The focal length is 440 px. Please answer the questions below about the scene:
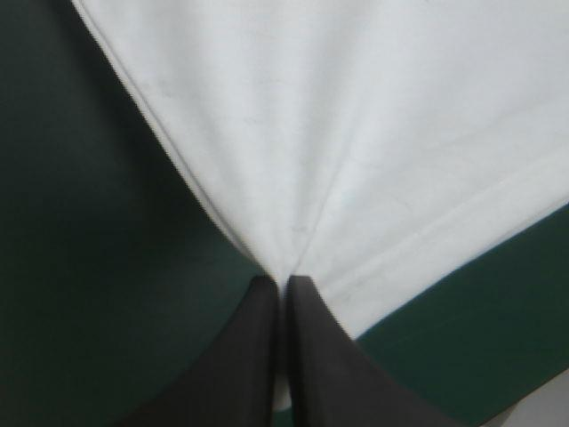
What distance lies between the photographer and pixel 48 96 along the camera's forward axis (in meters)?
0.249

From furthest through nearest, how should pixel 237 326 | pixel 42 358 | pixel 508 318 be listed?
pixel 508 318, pixel 42 358, pixel 237 326

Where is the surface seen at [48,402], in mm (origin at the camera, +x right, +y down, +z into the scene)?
(-128, 117, 245)

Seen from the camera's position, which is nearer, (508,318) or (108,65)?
(108,65)

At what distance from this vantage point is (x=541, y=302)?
379 millimetres

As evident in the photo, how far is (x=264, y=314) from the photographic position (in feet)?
0.308

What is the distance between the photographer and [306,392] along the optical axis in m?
0.069

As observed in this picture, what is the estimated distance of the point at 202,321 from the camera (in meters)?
0.277

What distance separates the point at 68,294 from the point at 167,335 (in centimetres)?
6.2

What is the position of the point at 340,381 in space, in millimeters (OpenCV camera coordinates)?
(10, 30, 70)

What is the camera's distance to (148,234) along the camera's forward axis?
0.872 ft

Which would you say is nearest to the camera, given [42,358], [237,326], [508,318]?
[237,326]

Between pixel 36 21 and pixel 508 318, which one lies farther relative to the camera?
pixel 508 318

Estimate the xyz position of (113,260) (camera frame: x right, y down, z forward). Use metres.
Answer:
(-0.098, 0.040, 0.259)

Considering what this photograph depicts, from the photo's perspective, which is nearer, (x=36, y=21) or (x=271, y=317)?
(x=271, y=317)

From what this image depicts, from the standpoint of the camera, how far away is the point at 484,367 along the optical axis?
0.357 m

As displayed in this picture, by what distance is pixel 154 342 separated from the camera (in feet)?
0.875

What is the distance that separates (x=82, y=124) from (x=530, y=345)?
1.262ft

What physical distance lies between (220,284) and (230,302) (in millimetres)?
14

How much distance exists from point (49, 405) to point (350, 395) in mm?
243

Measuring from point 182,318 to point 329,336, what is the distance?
20.7cm

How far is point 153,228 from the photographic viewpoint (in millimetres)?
267

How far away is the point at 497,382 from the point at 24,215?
1.203ft
